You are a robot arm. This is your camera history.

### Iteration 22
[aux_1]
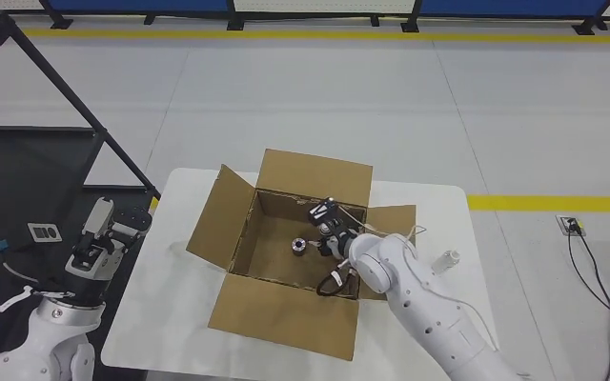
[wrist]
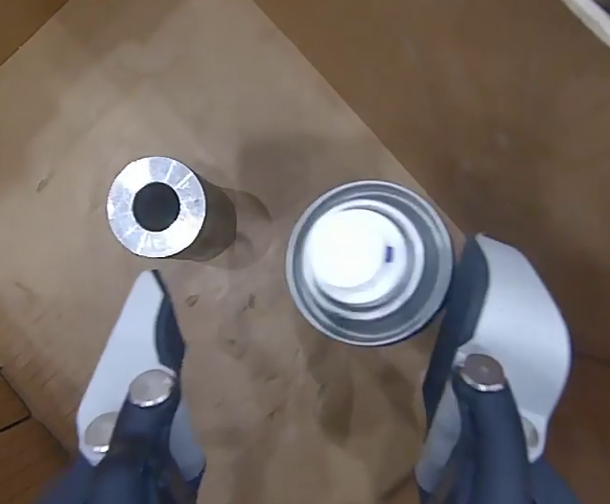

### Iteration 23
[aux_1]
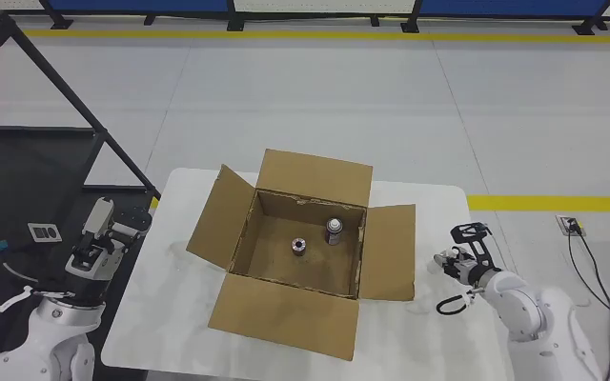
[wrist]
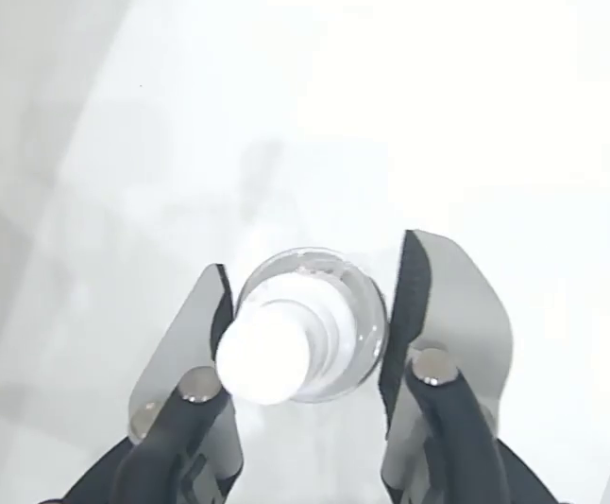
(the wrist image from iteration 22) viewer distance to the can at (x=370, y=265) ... 0.101 meters
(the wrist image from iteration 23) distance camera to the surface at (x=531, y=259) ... 0.188 meters
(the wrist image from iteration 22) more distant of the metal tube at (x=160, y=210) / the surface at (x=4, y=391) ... the surface at (x=4, y=391)
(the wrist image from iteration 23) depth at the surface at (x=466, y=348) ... 0.089 meters
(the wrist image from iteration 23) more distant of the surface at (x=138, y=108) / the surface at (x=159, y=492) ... the surface at (x=138, y=108)
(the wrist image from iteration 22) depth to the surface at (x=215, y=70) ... 0.226 meters
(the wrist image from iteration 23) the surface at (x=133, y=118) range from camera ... 0.218 meters
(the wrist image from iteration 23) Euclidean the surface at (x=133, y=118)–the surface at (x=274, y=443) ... 0.163 meters
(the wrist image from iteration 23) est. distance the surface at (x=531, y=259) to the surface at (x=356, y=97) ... 0.102 meters
